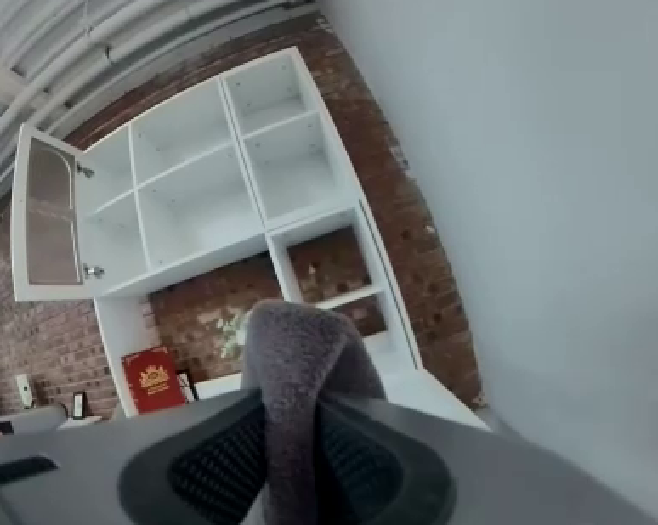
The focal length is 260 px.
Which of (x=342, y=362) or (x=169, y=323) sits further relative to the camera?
(x=169, y=323)

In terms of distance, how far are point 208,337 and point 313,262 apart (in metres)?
0.553

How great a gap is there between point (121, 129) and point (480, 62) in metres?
1.222

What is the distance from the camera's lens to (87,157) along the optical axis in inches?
30.54

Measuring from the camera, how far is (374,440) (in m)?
0.065

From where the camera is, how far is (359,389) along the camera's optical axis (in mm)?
110

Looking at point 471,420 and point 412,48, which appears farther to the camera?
point 412,48

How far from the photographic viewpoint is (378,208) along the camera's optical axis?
103.9 cm

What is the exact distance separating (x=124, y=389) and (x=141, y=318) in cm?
32.3

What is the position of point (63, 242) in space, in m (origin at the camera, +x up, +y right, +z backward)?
(0.069, -0.905, -0.610)

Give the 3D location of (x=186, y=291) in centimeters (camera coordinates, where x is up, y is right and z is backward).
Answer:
(-12.9, -62.0, -100.8)

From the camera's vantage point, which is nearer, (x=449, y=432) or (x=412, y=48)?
(x=449, y=432)

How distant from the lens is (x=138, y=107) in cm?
111.5

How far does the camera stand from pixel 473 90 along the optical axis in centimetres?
53.0

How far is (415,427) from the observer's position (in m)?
0.070

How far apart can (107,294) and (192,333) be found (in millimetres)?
394

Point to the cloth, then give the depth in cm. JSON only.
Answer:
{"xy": [291, 333], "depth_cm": 10.6}

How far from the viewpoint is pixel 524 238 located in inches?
22.23
